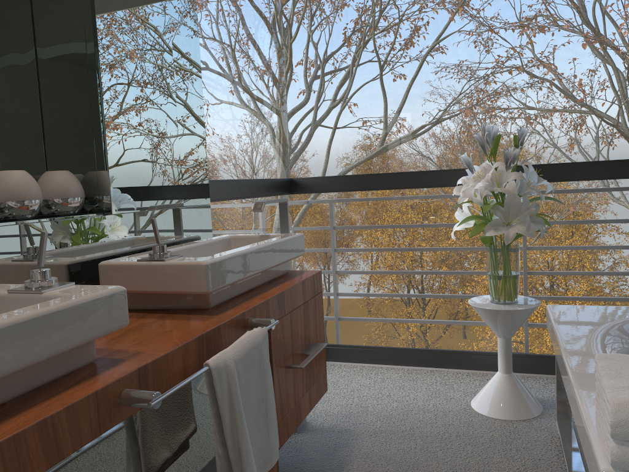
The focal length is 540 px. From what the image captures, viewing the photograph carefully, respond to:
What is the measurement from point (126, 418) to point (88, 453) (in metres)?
0.09

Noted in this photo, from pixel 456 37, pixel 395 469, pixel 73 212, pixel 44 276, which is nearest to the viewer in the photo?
pixel 44 276

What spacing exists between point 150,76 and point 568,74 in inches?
142

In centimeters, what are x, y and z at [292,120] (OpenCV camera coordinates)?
(-23, -114, 564)

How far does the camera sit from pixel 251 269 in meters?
1.67

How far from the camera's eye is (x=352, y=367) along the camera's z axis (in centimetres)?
308

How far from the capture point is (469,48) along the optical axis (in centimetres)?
467

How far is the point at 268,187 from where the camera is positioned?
2852 mm

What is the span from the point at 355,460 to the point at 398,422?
37cm

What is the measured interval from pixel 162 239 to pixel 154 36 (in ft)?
2.30

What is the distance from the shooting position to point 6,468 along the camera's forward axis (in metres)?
0.77

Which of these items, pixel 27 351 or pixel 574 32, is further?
pixel 574 32

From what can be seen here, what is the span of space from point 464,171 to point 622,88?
1173 cm

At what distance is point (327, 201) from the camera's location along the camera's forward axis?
309 inches

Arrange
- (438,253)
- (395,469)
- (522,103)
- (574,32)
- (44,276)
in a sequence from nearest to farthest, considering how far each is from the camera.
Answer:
(44,276) → (395,469) → (574,32) → (522,103) → (438,253)

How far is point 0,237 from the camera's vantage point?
1303 millimetres

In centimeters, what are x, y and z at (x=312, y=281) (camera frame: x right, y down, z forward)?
(-1, 19, 201)

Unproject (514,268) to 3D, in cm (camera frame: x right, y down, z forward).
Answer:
(86, 16, 234)

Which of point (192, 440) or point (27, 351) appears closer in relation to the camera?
point (27, 351)

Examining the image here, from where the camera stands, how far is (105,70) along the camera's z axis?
1.64m

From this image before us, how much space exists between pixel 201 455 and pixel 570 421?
5.27ft

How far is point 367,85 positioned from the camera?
5265 mm

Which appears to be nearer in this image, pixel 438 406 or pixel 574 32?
pixel 438 406
